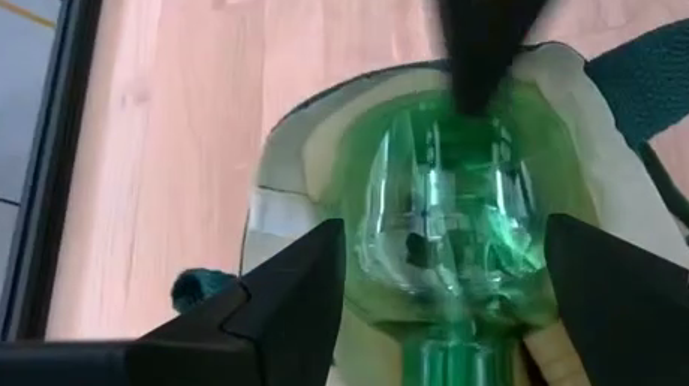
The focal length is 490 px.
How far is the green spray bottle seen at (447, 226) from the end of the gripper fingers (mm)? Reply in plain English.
10 millimeters from the fingertips.
